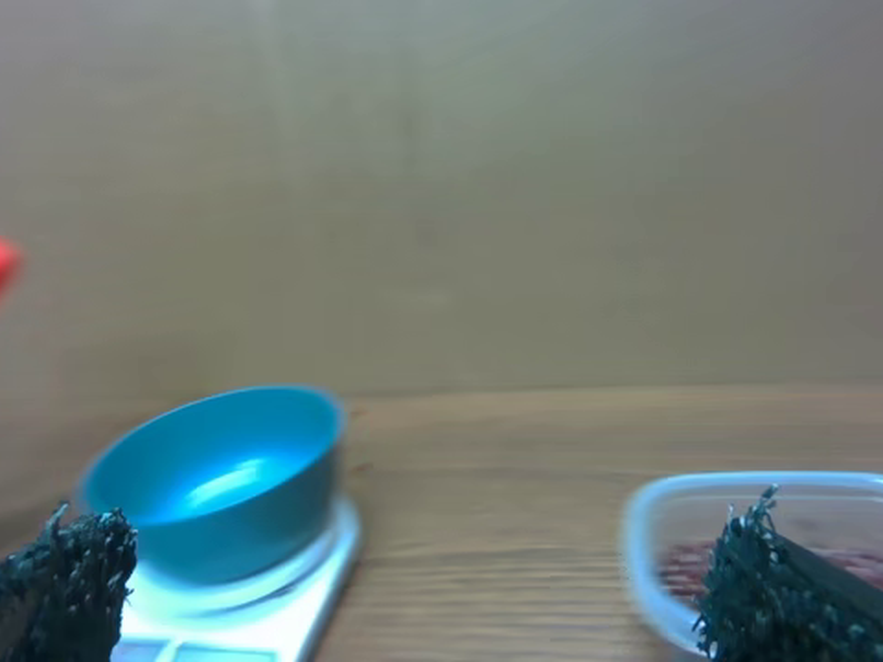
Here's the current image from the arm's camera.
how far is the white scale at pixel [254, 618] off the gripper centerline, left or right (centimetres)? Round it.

left by 10 cm

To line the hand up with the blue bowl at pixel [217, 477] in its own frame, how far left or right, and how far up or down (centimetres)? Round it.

left by 17 cm, then down by 23 cm

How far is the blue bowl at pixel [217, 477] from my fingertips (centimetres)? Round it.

~41 cm

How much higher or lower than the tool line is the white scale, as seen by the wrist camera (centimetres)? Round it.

down by 23 cm

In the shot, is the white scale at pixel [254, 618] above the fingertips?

no

